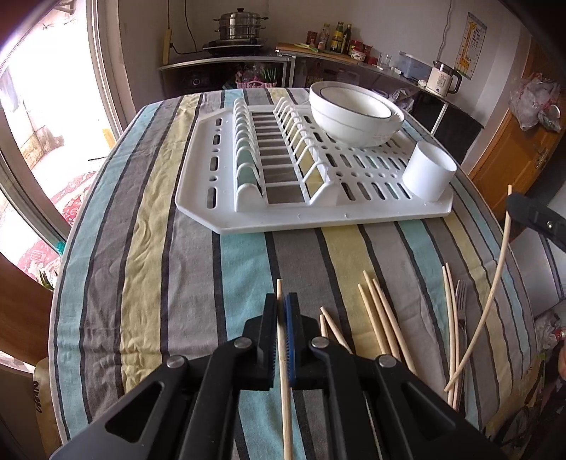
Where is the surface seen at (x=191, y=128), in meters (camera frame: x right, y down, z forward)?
(-0.153, -0.198, 0.317)

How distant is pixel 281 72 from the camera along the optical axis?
0.902m

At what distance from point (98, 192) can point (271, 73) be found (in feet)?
3.660

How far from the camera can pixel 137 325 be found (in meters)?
0.153

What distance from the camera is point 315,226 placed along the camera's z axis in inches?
8.39

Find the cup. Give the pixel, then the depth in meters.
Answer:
(428,173), 0.222 meters

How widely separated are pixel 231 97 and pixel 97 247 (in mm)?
400

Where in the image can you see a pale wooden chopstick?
[285, 389]

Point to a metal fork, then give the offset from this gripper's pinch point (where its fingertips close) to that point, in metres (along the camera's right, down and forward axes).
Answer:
(462, 304), offset (0.218, 0.038, 0.053)

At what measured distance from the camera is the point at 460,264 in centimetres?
21.5

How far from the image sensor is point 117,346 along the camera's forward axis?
13.8cm

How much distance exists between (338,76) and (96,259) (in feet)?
5.172

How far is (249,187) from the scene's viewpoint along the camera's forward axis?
0.191 m

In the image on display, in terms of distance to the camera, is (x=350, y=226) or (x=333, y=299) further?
(x=350, y=226)

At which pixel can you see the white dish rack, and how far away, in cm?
[219, 216], 20.6 cm

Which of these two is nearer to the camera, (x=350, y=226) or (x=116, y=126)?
(x=350, y=226)

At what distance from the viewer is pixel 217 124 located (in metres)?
0.323

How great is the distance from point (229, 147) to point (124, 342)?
26.6 centimetres

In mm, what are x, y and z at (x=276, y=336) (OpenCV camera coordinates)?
(-2, 39, 86)

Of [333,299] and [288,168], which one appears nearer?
[333,299]

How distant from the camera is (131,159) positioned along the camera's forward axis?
271mm
